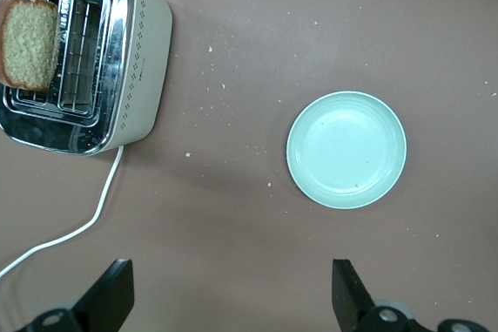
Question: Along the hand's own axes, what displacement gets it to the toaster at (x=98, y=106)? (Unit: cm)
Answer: left by 17.9 cm, up by 7.9 cm, forward by 24.9 cm

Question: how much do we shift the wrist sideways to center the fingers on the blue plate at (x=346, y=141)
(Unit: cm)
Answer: right by 16.4 cm

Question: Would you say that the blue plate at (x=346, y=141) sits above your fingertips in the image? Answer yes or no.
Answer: yes

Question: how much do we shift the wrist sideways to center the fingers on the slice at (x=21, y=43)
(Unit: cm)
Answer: left by 25.1 cm

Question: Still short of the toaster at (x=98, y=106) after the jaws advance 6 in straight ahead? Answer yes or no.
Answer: yes

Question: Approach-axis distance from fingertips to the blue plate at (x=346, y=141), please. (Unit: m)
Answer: about 0.413 m

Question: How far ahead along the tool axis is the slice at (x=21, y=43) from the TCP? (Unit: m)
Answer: about 0.221 m

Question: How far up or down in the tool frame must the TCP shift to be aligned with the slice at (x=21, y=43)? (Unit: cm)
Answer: up by 15.0 cm

